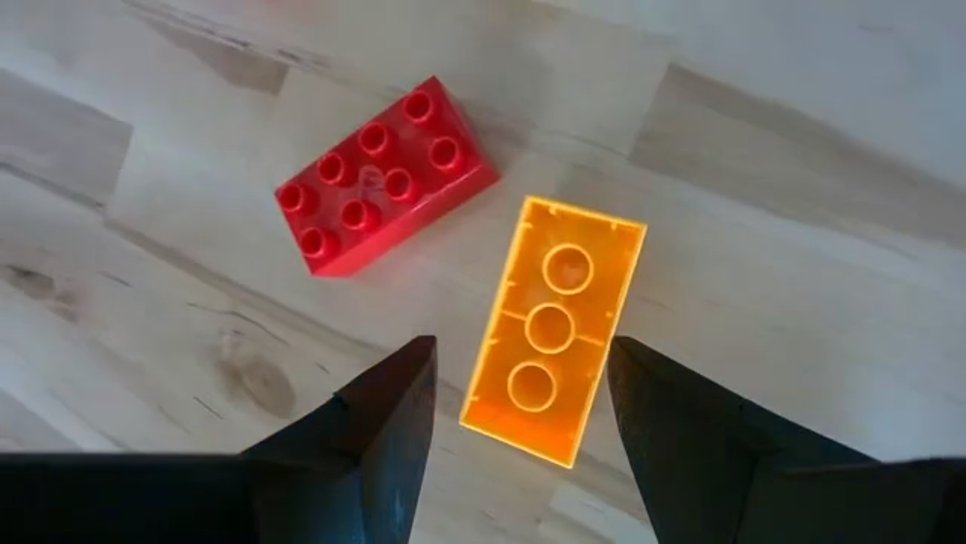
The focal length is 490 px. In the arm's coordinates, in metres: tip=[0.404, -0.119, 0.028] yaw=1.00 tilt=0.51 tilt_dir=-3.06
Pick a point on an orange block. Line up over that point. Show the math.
Orange block: pixel (551, 333)
Where the gripper would land: (550, 353)
Gap right in the picture ≈ 0.000 m
Gap up in the picture ≈ 0.005 m
Picture right, in the arm's axes = (cos(yaw), sin(yaw)) = (cos(1.00), sin(1.00)) = (0.540, 0.841)
Picture up, in the arm's axes = (-sin(yaw), cos(yaw)) = (-0.841, 0.540)
Move = gap right * picture right + gap up * picture up = 0.000 * (0.540, 0.841) + 0.005 * (-0.841, 0.540) = (-0.004, 0.003) m
New position = tip + move = (0.404, -0.119) + (-0.004, 0.003) = (0.400, -0.116) m
Distance to move = sqrt((-0.004)^2 + 0.003^2) = 0.005 m
Lined up to begin with (within 0.02 m)? 0.005 < 0.02, so yes
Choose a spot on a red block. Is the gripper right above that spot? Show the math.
Red block: pixel (385, 180)
Where the gripper would land: (550, 353)
Gap right in the picture ≈ -0.045 m
Gap up in the picture ≈ 0.048 m
Picture right, in the arm's axes = (cos(yaw), sin(yaw)) = (cos(1.00), sin(1.00)) = (0.540, 0.841)
Picture up, in the arm's axes = (-sin(yaw), cos(yaw)) = (-0.841, 0.540)
Move = gap right * picture right + gap up * picture up = -0.045 * (0.540, 0.841) + 0.048 * (-0.841, 0.540) = (-0.065, -0.012) m
New position = tip + move = (0.404, -0.119) + (-0.065, -0.012) = (0.339, -0.131) m
Distance to move = sqrt((-0.065)^2 + (-0.012)^2) = 0.066 m
Lined up (within 0.02 m)? 0.066 >= 0.02, so no
